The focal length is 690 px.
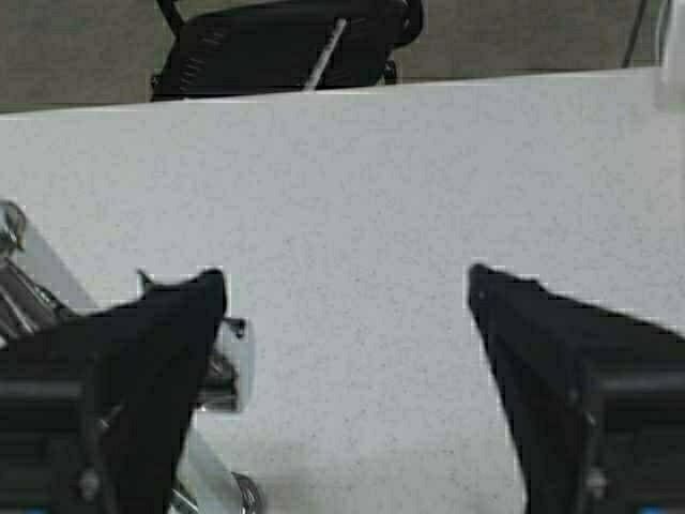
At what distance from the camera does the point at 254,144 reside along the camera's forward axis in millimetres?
644

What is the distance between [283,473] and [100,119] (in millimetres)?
466

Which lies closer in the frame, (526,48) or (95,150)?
(95,150)

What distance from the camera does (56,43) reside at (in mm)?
2701

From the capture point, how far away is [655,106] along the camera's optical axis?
57.8 cm

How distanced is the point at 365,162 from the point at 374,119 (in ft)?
0.192

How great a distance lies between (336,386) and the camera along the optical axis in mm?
454

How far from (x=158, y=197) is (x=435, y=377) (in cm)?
31.5

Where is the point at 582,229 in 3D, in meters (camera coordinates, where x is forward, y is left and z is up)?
(0.505, -0.155, 0.008)

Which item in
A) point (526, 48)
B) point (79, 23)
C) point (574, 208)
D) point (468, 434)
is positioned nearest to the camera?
point (468, 434)

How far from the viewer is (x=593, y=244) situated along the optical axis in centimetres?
49.3

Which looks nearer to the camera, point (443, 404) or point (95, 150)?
point (443, 404)

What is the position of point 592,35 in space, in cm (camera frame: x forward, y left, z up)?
(222.1, -71.7, 66.5)

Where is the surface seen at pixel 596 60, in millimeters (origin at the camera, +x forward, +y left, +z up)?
(2133, -702, 561)

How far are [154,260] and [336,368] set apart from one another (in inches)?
7.75

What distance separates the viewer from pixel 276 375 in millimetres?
468

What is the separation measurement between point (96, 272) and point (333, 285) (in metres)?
0.206

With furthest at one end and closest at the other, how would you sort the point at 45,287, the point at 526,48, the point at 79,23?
the point at 79,23
the point at 526,48
the point at 45,287

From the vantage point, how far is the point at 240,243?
21.98 inches

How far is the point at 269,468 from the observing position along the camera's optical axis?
0.423 metres

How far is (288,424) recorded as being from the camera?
0.442 metres

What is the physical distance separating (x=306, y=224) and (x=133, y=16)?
2512 mm

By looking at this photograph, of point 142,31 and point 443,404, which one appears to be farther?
point 142,31
